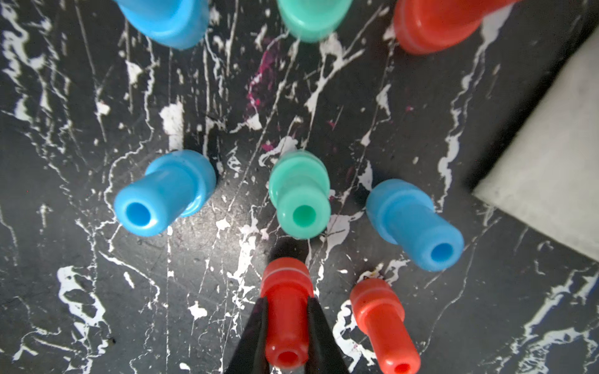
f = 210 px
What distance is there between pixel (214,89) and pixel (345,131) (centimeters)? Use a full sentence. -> The direct distance between pixel (214,89) and pixel (345,131) works out to 6.0 centimeters.
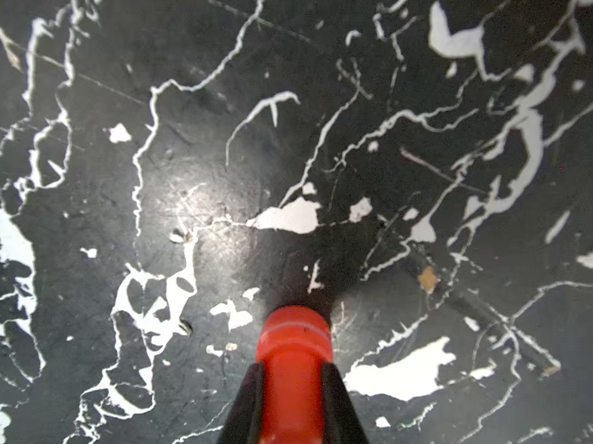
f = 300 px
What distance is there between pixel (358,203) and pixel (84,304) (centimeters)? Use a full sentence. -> The direct distance between pixel (358,203) and pixel (84,304) works out to 9.6 centimeters.
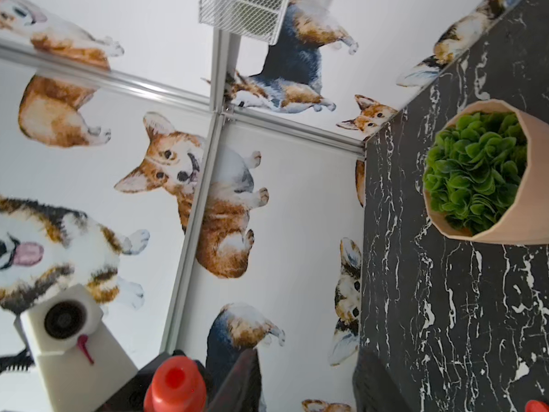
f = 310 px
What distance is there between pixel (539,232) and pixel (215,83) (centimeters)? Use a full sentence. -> The direct distance between pixel (539,232) and pixel (215,83) works out to 62.8 centimeters.
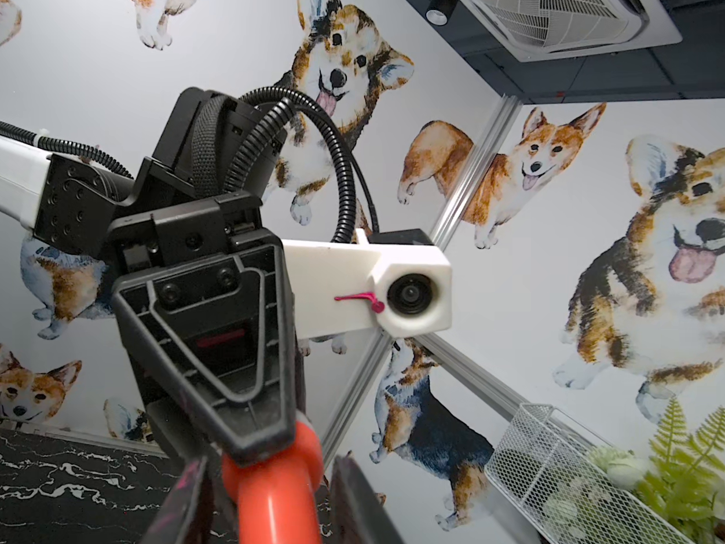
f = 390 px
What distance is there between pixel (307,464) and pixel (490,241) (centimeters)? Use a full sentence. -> The direct distance between pixel (307,464) and pixel (490,241) works out to 82.3 centimeters.
